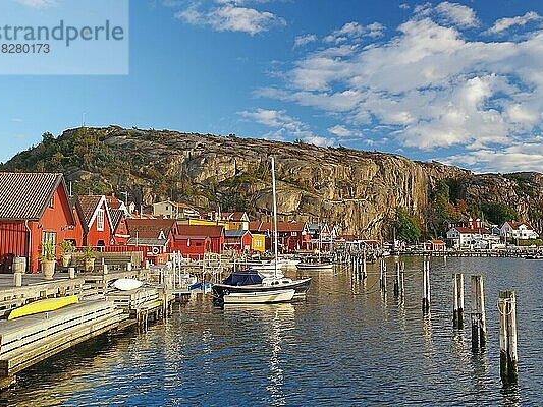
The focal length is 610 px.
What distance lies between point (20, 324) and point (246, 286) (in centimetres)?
2332

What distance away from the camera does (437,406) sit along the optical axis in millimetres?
19432

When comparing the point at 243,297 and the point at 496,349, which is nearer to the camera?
the point at 496,349

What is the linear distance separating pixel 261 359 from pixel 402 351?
675cm

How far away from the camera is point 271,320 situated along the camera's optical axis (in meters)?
37.7

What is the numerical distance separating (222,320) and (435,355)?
14.9 m

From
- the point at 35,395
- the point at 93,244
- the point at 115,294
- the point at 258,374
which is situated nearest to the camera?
the point at 35,395

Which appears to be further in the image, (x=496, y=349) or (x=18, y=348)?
(x=496, y=349)

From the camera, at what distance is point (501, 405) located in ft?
64.5

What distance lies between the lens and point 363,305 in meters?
46.0

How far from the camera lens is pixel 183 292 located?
45.5m

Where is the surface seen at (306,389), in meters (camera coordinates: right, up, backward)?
(1.23, -6.61, -21.50)

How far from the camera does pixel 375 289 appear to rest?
60.0 metres

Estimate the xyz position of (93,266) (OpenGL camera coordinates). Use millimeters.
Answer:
(-12605, -4433, -43052)

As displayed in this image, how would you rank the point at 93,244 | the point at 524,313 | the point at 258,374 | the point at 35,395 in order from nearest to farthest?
the point at 35,395 < the point at 258,374 < the point at 524,313 < the point at 93,244

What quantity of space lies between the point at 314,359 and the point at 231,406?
7397mm

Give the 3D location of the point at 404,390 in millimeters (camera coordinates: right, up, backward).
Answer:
(4714, -6603, -21317)

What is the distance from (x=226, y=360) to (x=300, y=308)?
17.8 m

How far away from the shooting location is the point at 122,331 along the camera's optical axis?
32.2 meters

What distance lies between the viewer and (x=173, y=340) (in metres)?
30.7

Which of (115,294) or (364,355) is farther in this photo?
(115,294)

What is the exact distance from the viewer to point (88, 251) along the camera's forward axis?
43905mm

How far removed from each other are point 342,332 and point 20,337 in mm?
17931
